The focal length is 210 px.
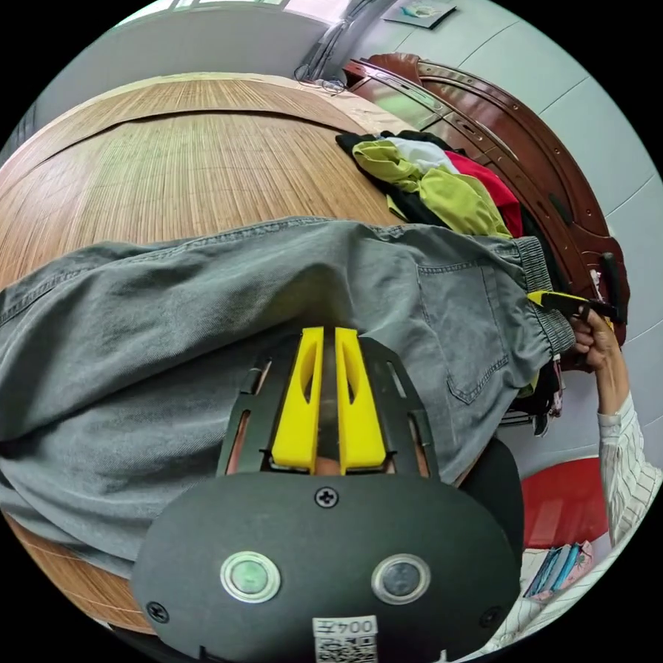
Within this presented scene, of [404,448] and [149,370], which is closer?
[404,448]

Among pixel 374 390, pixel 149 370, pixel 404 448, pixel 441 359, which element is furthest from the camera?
pixel 441 359

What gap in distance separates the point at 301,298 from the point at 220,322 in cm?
6.5

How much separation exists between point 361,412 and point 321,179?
0.38 meters

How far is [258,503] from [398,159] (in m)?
0.59

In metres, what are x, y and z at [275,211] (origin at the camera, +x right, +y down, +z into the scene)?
(-0.071, -0.156, 0.242)

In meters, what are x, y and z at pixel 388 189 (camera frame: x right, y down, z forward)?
(0.124, -0.305, 0.383)

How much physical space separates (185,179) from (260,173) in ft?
0.37

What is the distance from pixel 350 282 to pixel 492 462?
14.06 inches

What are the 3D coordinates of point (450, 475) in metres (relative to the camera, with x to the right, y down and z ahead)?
(0.129, 0.154, 0.173)

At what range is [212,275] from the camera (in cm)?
15.2

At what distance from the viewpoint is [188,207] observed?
0.19 meters

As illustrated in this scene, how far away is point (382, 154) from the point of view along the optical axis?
14.53 inches

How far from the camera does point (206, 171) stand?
0.22 metres

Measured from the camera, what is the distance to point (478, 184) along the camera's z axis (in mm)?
316

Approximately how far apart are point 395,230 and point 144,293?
0.33m

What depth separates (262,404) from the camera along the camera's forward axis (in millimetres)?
76

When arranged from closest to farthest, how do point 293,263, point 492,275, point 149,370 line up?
point 149,370 < point 293,263 < point 492,275

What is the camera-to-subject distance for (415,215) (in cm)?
35.9

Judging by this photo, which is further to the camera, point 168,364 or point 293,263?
point 293,263

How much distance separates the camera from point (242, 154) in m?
0.26

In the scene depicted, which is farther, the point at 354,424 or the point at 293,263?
the point at 293,263

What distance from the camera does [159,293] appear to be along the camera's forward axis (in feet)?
0.42
